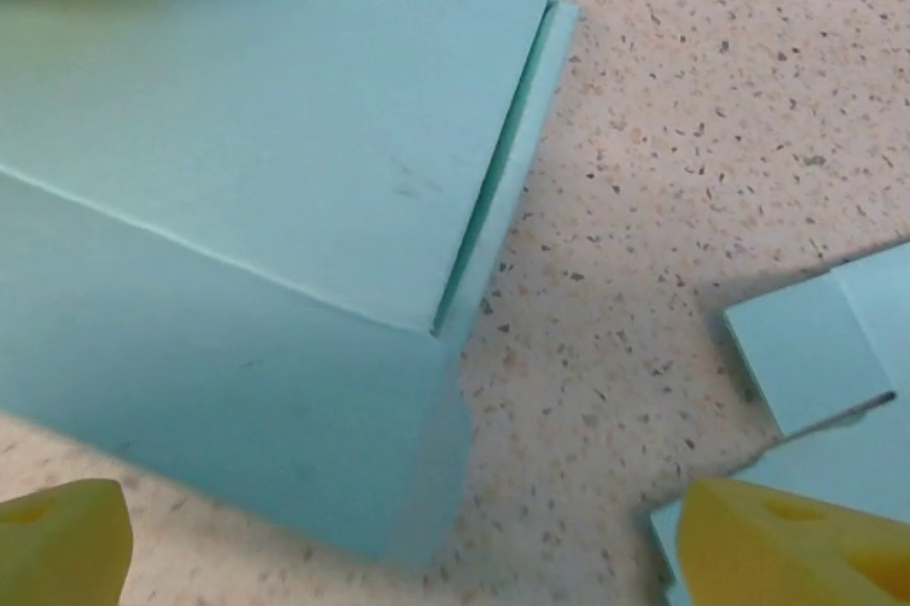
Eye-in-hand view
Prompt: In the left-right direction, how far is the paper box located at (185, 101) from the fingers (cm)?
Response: I'd say 4.5cm to the left.

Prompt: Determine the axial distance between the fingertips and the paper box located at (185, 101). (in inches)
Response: About 2.9in.

